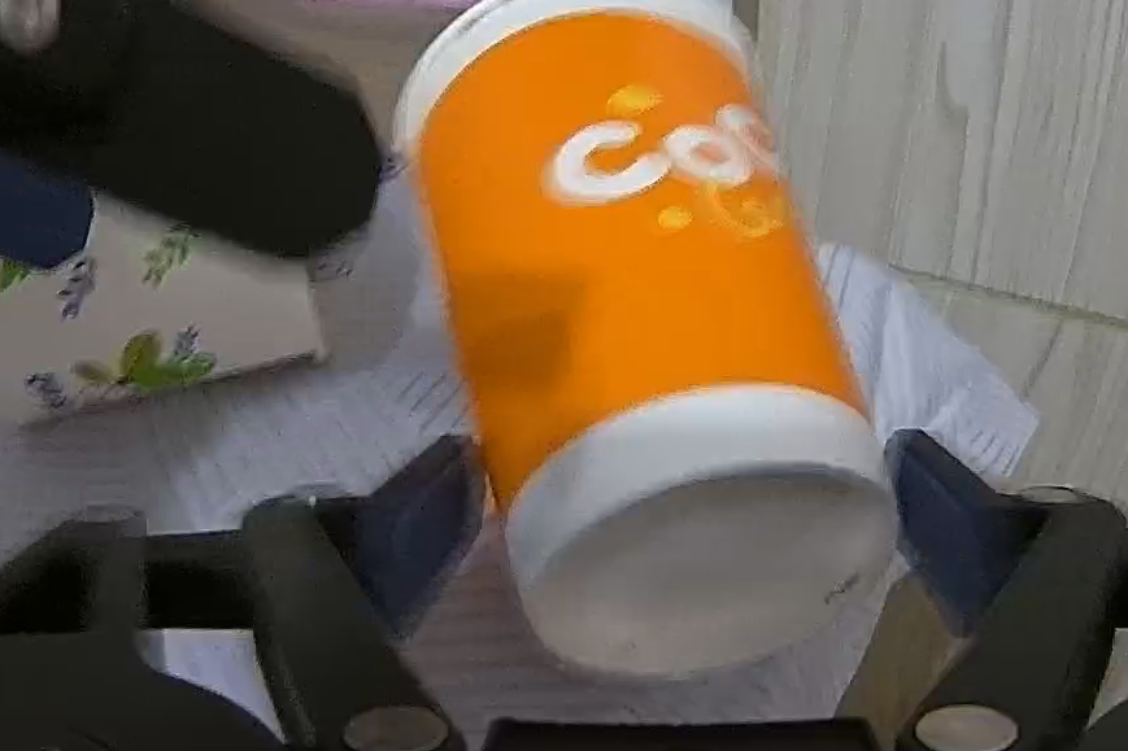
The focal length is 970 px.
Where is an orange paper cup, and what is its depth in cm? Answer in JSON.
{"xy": [686, 462], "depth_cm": 11.4}
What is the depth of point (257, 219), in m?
0.077
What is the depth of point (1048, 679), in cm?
6.2
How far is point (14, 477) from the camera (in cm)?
17.3
